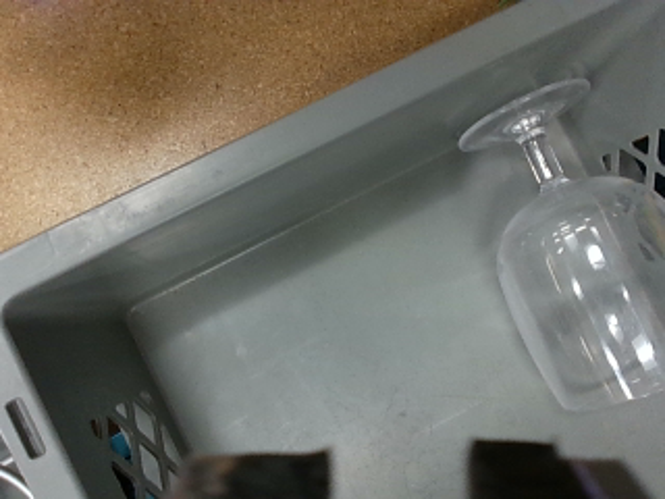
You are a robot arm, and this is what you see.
The scene depth at point column 196, row 44 is 387mm.
Point column 495, row 90 has a depth from the camera of 277mm.
Between point column 591, row 206 and point column 107, row 42, the one that lies farther from the camera is point column 107, row 42.
The Euclidean distance from point column 279, row 364 to point column 196, row 44 measures 200mm.
Point column 539, row 129 has a depth from the camera of 309mm.
The distance between the lens and point column 279, row 364 is 329mm.
Measured in 3D, the distance from point column 591, row 206 to point column 156, row 412 is 225mm.
